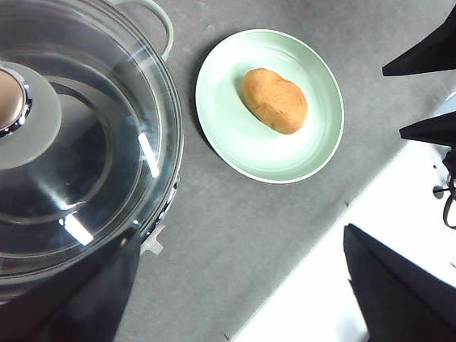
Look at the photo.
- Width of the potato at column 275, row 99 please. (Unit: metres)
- The potato at column 275, row 99: about 0.061 m.
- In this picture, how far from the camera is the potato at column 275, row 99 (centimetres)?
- Roughly 44.1 cm from the viewpoint.
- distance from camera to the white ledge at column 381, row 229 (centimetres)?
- The camera is 50.5 cm from the white ledge at column 381, row 229.
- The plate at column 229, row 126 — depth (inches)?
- Depth: 18.3 in.
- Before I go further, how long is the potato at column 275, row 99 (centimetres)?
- Looks like 9.5 cm.
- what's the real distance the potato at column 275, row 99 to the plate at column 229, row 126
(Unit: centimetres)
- Roughly 6.9 cm.
